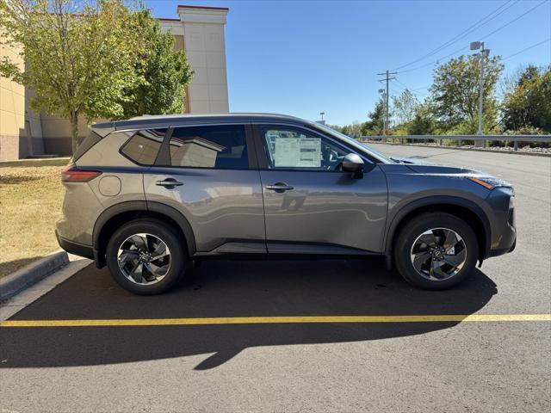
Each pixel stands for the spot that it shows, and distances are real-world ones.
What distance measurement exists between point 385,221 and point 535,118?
44.9 m

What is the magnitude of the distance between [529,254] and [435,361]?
3160 mm

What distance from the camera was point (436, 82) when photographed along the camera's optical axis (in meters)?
52.0

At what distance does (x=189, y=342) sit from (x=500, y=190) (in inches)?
130

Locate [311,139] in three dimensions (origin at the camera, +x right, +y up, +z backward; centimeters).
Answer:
(37, 68, -384)

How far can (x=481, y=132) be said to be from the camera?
1275 inches

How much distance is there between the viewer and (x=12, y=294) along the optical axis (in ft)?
12.9

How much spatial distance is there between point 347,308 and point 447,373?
1.13 meters

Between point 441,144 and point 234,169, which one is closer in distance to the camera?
point 234,169

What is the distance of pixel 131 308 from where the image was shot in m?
3.66

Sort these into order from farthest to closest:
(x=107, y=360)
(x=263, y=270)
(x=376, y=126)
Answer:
(x=376, y=126) > (x=263, y=270) > (x=107, y=360)

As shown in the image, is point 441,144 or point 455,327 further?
point 441,144

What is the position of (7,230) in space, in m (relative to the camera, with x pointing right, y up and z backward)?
(-4.43, -0.39, -6.20)

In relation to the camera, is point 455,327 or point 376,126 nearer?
point 455,327

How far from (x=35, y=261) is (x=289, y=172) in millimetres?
3394

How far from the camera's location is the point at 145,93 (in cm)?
1972

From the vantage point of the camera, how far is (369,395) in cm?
239

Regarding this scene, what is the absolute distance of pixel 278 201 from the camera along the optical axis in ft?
12.1

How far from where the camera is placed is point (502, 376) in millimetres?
2543

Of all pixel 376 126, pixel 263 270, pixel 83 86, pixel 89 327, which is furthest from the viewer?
pixel 376 126

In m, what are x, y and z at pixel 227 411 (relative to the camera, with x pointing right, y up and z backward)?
(-0.29, -1.24, -2.27)

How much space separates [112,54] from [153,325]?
10922 mm

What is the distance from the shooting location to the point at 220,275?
447 centimetres
